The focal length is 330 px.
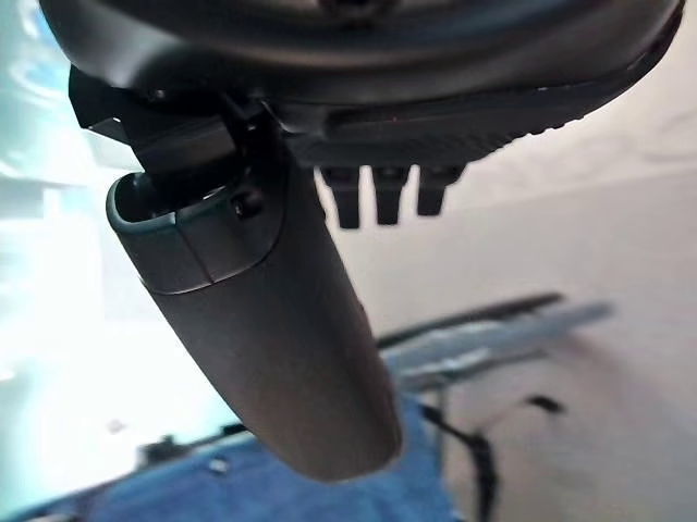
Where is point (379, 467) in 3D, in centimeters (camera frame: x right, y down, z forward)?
(0.8, 5.1, 8.5)

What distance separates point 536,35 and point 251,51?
0.038 metres

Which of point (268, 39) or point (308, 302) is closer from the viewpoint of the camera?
point (268, 39)

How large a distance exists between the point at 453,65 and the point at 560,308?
58.9 centimetres

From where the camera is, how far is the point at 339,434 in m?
0.078

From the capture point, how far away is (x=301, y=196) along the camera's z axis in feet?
0.205

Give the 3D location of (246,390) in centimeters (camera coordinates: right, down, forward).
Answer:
(-2.1, 2.6, 7.0)

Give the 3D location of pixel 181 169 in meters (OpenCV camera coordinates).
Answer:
(-0.028, -0.017, 0.056)

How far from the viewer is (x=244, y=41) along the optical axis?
0.137ft

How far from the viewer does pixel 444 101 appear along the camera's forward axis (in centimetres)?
5.2

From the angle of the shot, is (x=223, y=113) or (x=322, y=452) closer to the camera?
(x=223, y=113)

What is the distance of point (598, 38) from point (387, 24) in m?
0.030

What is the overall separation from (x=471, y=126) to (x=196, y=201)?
0.050 m

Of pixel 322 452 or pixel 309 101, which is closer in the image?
pixel 309 101

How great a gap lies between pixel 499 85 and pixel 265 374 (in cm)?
6.6

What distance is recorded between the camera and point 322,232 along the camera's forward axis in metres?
0.068

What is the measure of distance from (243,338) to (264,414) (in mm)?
21

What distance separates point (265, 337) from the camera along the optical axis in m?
0.065

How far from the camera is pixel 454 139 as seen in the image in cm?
6.0

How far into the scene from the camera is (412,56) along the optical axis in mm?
44

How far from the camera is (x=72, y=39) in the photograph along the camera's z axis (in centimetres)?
4.2
